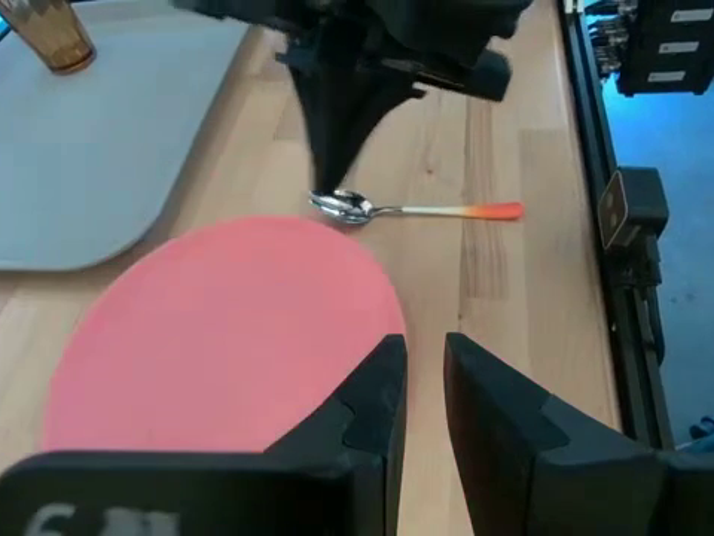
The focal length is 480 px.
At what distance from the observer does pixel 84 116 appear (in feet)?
1.823

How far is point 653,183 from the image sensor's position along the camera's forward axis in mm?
307

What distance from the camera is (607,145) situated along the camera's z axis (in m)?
0.407

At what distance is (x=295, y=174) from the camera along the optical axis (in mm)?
447

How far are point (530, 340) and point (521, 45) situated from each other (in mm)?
353

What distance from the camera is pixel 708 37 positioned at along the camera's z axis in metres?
0.613

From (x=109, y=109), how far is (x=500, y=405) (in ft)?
1.999

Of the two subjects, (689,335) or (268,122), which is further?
(689,335)

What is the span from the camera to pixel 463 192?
403 millimetres

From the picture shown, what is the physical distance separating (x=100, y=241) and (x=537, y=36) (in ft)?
1.606

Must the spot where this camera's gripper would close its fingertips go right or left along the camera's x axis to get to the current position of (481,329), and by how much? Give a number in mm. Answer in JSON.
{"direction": "right", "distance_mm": 72}

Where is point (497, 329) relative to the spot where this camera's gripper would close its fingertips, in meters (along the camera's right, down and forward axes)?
(0.083, 0.022, 0.218)

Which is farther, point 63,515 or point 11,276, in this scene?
point 11,276

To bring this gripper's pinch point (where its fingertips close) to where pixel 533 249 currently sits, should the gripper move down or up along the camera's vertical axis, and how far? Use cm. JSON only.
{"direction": "up", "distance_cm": 3.4}

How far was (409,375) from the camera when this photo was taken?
31.8cm

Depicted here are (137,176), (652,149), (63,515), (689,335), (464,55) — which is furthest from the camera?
(652,149)

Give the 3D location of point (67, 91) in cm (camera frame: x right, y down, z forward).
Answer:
(-35.0, -21.4, 59.3)

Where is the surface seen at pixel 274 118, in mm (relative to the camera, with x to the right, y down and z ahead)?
(-85, -154, 501)

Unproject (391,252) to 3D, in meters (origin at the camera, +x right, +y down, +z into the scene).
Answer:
(0.028, -0.012, 0.379)

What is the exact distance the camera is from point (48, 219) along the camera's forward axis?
46.2 centimetres

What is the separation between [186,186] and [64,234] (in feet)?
0.383

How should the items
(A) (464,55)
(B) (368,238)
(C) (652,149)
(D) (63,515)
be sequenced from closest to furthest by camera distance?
(D) (63,515), (A) (464,55), (B) (368,238), (C) (652,149)

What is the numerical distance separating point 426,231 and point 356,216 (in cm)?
5.8

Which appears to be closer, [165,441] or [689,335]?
[165,441]

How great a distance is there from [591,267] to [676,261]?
1.217 meters

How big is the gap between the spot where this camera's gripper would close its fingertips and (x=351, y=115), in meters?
0.183

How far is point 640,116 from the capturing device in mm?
1664
